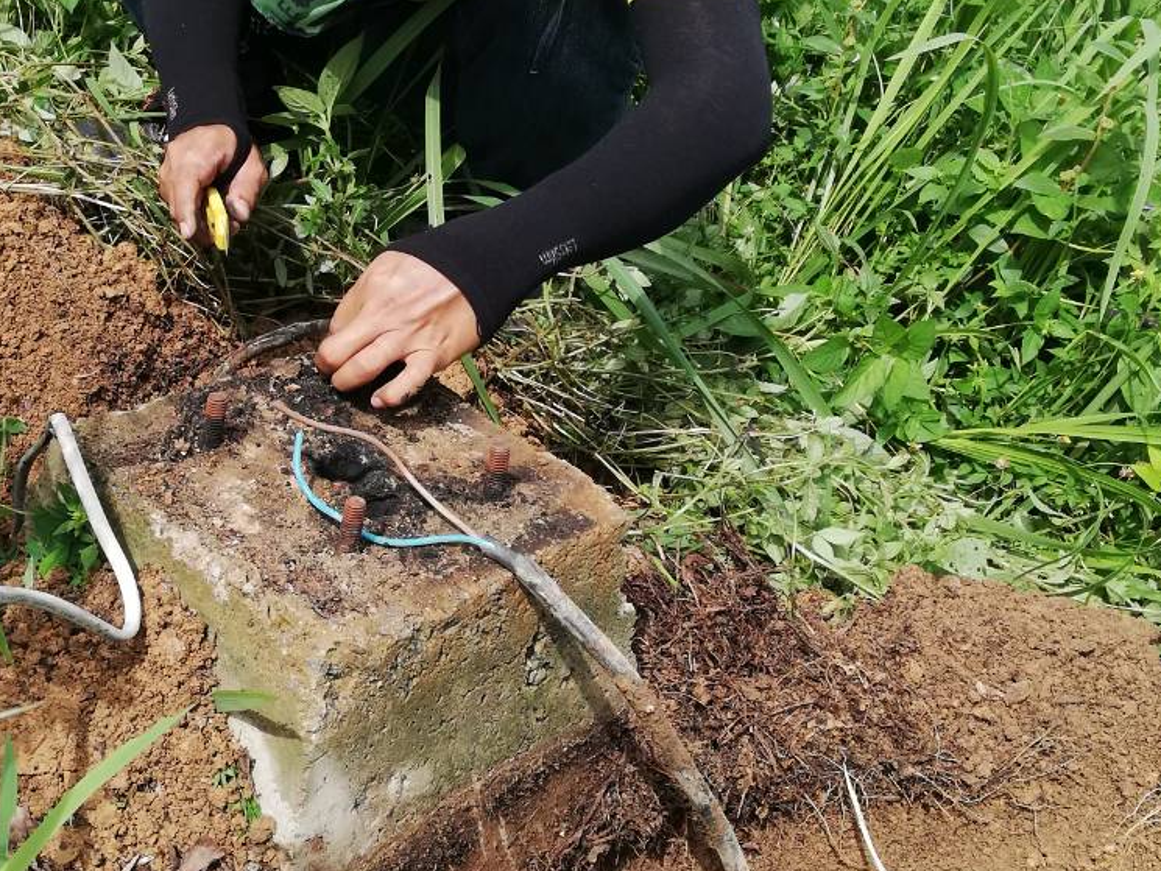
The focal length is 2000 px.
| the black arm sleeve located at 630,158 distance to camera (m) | 1.54 |
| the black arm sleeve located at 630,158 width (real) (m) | 0.09 |
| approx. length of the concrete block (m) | 0.39 |
